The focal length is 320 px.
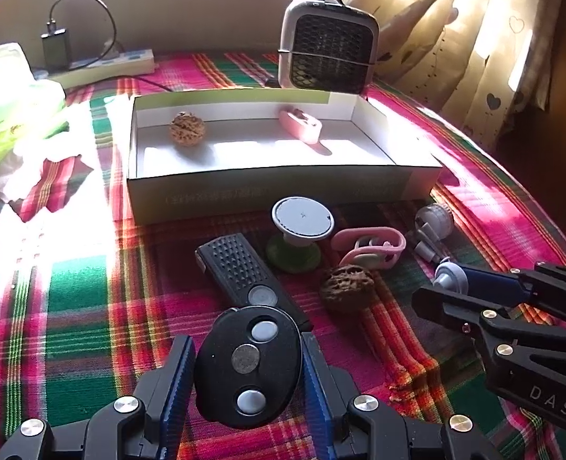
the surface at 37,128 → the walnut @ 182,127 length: 15cm.
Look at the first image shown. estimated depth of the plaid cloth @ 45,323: 13cm.
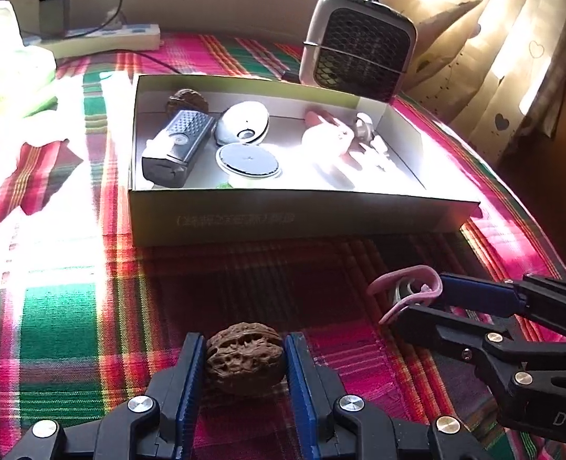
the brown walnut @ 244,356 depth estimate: 10cm.
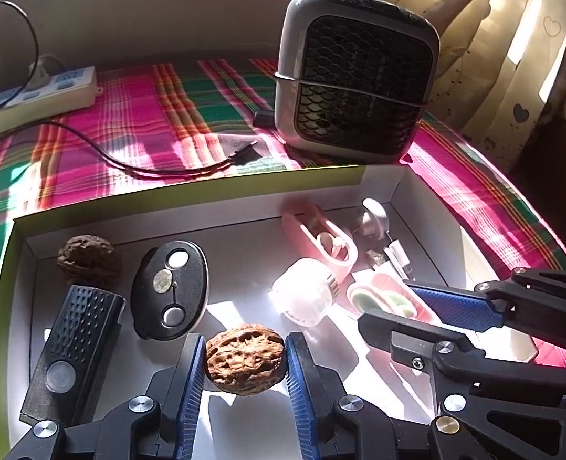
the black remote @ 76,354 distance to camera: 10cm.
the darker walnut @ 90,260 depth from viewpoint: 13cm.
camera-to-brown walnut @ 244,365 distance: 10cm.
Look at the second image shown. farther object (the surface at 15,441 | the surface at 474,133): The surface at 474,133.
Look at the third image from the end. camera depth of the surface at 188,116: 25cm.
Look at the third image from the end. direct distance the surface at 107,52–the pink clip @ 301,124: 33cm.
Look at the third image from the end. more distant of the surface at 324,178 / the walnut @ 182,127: The walnut @ 182,127.
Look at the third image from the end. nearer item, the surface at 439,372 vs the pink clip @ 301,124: The surface at 439,372.
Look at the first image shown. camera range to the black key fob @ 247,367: 10cm.
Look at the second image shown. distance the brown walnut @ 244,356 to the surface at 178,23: 60cm.
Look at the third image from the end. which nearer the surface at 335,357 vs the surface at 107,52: The surface at 335,357.
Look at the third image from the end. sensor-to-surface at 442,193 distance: 29cm.
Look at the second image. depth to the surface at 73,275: 13cm.
